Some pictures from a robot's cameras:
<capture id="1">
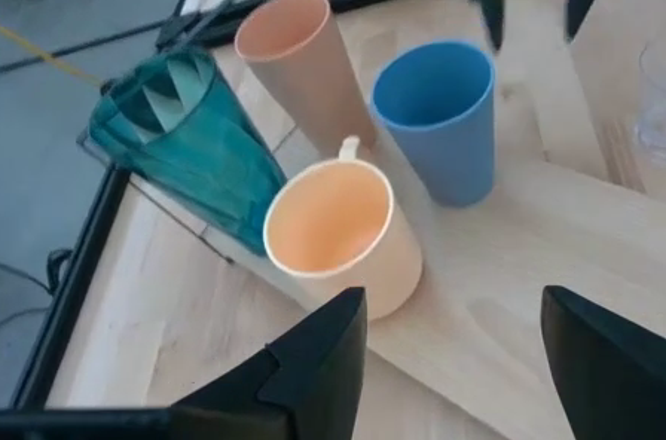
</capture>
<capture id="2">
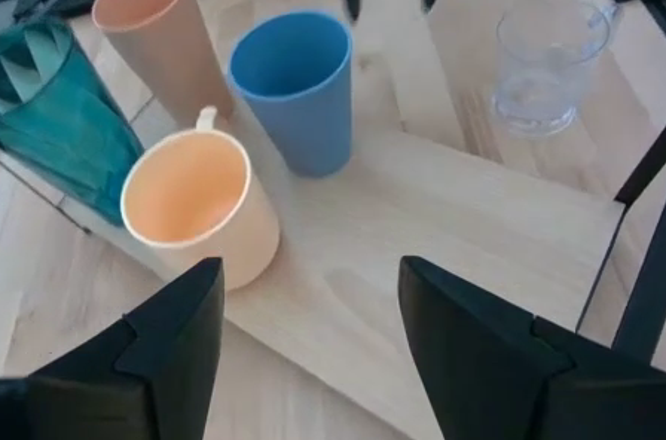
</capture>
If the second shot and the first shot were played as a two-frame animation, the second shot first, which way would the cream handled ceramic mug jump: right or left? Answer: right
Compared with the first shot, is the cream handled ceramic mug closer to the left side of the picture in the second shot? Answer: yes
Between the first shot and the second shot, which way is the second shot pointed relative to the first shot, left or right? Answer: right
